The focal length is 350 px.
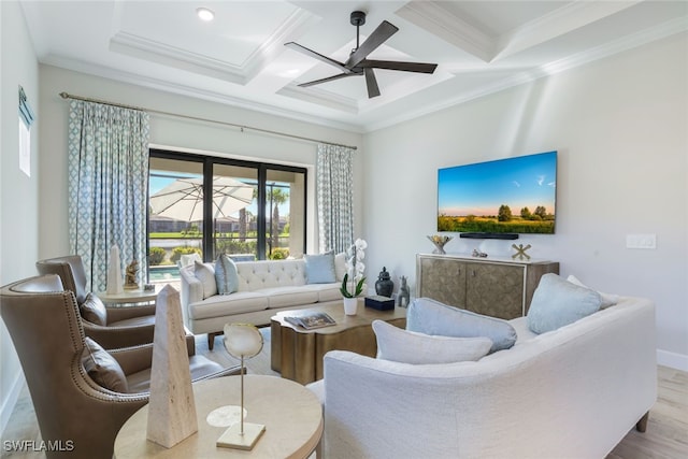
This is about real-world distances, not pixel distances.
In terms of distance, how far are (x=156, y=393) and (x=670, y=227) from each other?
384cm

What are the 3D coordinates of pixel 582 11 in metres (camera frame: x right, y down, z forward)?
(1.97, -1.81, 2.93)

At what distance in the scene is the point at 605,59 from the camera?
3336 millimetres

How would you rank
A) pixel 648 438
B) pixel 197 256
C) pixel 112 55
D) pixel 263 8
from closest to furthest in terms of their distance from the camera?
pixel 648 438, pixel 263 8, pixel 112 55, pixel 197 256

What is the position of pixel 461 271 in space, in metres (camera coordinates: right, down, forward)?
(1.33, 0.47, 3.99)

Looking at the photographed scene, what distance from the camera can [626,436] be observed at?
6.46 ft

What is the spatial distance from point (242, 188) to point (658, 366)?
4979mm

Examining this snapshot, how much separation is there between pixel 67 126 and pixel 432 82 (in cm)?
403

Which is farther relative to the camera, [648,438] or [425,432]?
[648,438]

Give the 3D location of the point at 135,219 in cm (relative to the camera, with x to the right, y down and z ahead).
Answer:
(-235, -11, 399)

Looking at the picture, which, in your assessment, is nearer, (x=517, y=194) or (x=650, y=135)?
(x=650, y=135)

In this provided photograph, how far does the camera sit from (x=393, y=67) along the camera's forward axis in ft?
9.33

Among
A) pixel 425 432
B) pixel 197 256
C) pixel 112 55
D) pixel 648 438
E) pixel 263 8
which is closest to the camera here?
pixel 425 432

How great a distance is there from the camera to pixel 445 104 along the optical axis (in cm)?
475

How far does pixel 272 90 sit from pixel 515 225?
330 centimetres

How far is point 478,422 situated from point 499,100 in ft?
13.4

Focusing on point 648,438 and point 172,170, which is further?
point 172,170

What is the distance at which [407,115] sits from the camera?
5254mm

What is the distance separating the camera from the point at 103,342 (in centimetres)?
204

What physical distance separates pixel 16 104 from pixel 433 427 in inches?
124

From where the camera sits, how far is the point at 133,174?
399cm

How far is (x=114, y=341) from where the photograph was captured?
2068 mm

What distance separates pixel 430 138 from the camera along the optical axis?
5.01 m
